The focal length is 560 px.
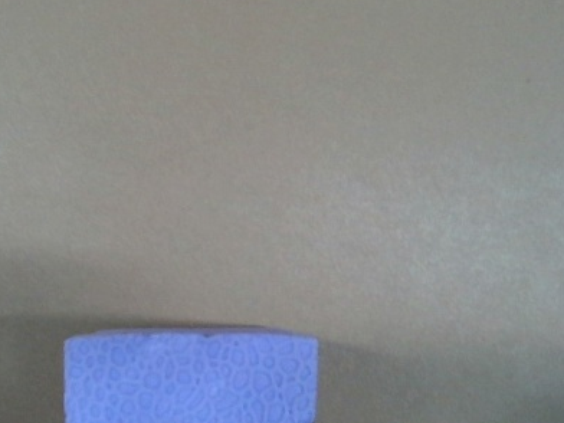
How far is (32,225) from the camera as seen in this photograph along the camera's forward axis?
178 millimetres

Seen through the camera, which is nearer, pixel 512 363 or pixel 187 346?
pixel 187 346

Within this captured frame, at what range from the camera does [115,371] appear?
12.1 cm

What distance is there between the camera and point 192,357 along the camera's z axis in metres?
0.124

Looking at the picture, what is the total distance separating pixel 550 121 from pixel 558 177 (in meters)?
0.020

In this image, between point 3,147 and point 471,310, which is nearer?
point 3,147

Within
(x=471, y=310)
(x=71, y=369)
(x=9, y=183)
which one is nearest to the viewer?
(x=71, y=369)

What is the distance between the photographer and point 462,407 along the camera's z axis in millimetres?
197

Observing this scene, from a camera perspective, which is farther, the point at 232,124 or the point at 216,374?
the point at 232,124

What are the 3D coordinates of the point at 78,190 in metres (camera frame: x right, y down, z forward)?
(-0.068, -0.007, 0.181)

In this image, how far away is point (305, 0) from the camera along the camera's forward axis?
200 mm

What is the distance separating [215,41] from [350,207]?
0.074 meters

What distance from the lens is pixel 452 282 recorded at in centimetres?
20.0

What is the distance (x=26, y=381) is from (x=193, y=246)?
0.232 ft

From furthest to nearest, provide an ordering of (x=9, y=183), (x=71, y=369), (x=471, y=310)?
1. (x=471, y=310)
2. (x=9, y=183)
3. (x=71, y=369)

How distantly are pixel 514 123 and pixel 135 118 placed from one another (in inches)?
5.27

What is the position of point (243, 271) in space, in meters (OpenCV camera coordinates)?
(-0.013, 0.020, 0.188)

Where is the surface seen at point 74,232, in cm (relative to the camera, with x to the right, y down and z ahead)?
(-6.9, 0.7, 18.0)

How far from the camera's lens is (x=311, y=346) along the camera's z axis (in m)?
0.131

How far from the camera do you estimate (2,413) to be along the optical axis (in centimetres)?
17.1

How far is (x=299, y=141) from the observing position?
19.5cm

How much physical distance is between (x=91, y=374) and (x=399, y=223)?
11.9 centimetres
